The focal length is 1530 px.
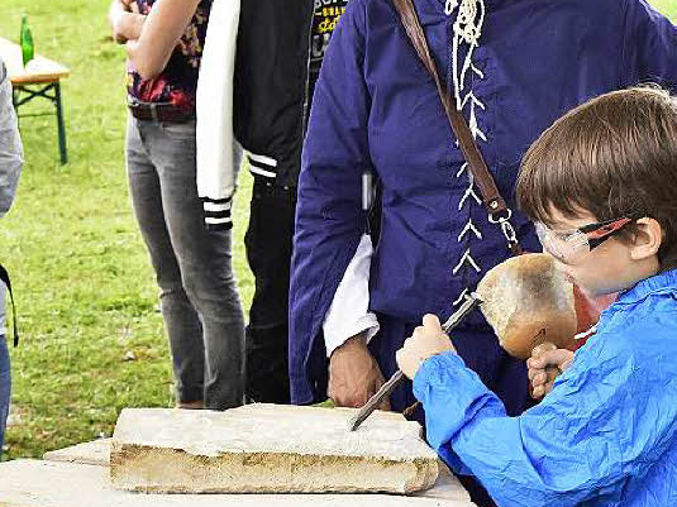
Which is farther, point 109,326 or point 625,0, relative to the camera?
point 109,326

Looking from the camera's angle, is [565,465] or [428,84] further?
[428,84]

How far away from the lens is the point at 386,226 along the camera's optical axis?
2851 millimetres

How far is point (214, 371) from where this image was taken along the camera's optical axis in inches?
205

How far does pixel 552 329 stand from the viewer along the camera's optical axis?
2.50 meters

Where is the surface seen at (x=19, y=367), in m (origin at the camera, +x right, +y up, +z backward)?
(-1.29, -0.46, -6.35)

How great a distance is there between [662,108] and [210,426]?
0.84 meters

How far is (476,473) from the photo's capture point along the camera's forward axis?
2.19 meters

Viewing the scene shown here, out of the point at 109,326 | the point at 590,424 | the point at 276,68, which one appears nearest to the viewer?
the point at 590,424

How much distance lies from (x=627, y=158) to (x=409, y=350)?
46cm

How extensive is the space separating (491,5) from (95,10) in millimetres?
12722

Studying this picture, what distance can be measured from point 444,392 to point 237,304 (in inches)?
116

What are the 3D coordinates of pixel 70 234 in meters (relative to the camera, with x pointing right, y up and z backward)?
(-1.48, 0.11, -8.59)

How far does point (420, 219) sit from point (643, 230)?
646 millimetres

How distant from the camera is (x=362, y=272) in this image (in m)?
2.90

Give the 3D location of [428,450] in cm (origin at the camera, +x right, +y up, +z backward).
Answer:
(13, -30, -230)

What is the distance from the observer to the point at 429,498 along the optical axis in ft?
7.35

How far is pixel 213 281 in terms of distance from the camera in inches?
199

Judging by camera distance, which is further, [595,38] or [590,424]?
[595,38]

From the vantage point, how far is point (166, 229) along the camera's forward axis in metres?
5.23

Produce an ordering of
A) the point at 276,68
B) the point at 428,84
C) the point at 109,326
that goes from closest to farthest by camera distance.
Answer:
1. the point at 428,84
2. the point at 276,68
3. the point at 109,326

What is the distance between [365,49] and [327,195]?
0.28 metres

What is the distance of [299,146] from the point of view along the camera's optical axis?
4.26m
